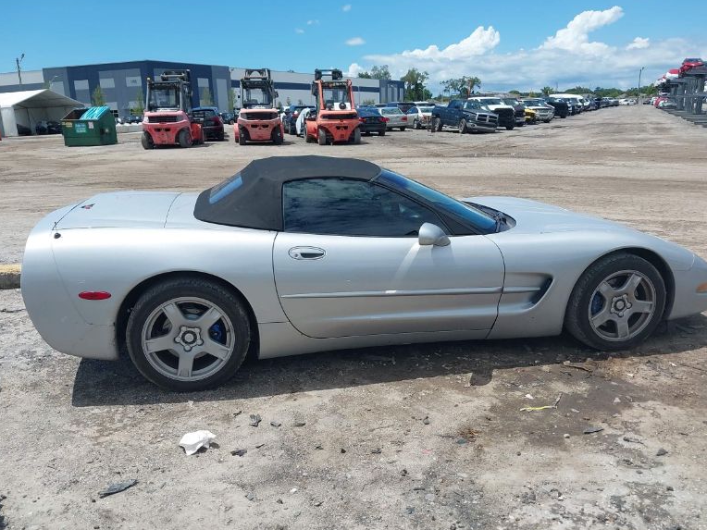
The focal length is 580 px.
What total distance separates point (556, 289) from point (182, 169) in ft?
49.9

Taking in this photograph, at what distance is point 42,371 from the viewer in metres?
3.89

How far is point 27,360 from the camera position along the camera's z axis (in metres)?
4.04

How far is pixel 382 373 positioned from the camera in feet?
12.6

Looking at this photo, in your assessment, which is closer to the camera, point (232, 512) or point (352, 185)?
point (232, 512)

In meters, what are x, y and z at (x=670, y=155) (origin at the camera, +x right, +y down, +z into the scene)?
(9.93, -3.42, 18.46)

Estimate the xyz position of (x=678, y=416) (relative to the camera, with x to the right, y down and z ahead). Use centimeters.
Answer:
(183, 85, 330)

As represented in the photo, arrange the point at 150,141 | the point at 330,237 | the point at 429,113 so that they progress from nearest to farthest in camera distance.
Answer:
1. the point at 330,237
2. the point at 150,141
3. the point at 429,113

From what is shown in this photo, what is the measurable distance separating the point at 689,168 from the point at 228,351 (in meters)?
15.1

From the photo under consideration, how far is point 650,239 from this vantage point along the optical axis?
13.5 feet

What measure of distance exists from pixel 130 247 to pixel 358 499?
1936 millimetres

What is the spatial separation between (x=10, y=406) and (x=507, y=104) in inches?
1512

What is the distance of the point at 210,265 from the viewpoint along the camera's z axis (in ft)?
11.2

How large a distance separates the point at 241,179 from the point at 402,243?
1.25m

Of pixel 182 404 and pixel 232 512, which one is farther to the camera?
pixel 182 404

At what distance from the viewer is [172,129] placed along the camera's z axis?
2555 cm

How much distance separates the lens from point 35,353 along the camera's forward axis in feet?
13.6

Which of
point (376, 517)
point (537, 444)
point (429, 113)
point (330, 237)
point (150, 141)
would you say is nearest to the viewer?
point (376, 517)

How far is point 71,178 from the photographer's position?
16.1 meters

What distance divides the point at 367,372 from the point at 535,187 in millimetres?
9257

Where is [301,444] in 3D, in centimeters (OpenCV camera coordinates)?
(-28, 95, 306)

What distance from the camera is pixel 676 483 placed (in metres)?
2.72

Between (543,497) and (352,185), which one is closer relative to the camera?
(543,497)
